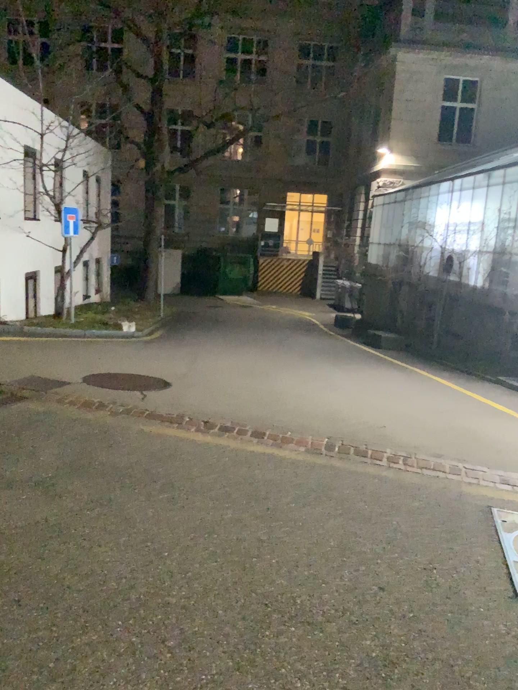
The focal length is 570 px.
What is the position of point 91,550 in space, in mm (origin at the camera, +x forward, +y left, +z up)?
(2980, 863, -1104)

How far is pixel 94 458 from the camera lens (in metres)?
4.15

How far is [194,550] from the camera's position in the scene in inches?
122

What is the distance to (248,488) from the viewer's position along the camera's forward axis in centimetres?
397

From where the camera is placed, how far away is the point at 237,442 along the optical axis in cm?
480

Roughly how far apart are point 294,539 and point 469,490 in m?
1.65

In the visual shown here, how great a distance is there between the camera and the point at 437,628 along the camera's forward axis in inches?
104

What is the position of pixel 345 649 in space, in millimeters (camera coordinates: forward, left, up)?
(2443, -372, -1330)

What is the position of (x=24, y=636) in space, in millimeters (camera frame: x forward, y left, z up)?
(2326, 947, -1211)

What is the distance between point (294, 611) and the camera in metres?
2.66

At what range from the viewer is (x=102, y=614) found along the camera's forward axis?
2498 mm

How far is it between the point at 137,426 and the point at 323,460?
1.60m

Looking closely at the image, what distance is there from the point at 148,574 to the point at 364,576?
1.11 meters

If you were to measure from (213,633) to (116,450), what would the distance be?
2117 mm

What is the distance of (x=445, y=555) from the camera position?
3.30 metres

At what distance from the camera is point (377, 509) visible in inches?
151
